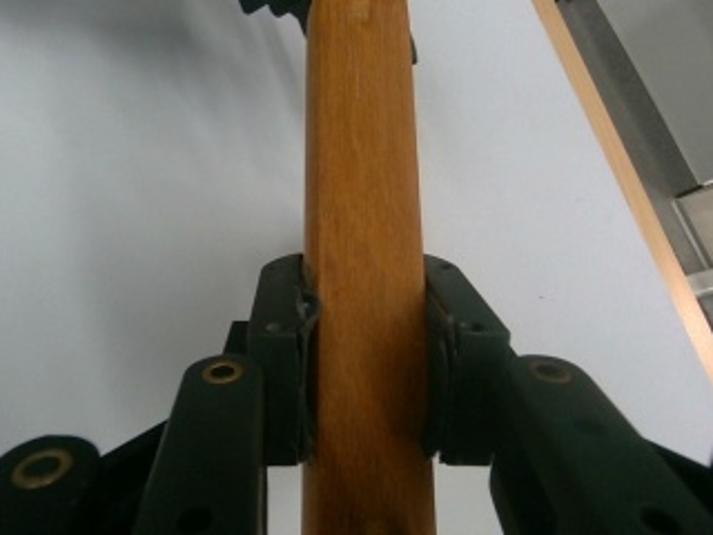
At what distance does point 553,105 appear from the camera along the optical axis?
42.1 cm

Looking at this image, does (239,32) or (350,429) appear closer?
(350,429)

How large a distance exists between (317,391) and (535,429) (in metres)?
0.038

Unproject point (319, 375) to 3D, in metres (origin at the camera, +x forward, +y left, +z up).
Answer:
(0.088, 0.007, -0.020)

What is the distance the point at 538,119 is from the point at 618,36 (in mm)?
1530

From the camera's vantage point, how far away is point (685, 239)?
5.018ft

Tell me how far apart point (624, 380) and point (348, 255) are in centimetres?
33.4

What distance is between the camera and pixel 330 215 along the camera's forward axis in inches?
3.79

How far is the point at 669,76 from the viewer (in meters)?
1.539

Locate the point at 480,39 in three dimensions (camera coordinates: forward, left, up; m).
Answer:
(0.410, -0.101, 0.190)

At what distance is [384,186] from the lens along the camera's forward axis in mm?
102

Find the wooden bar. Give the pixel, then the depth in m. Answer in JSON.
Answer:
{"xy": [362, 168], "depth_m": 0.103}

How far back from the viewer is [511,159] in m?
0.380

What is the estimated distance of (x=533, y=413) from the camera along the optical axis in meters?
0.067

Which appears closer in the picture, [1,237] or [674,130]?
[1,237]

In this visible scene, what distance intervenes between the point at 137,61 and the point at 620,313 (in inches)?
14.76

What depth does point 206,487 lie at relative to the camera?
52 mm

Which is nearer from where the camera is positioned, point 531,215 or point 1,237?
point 1,237
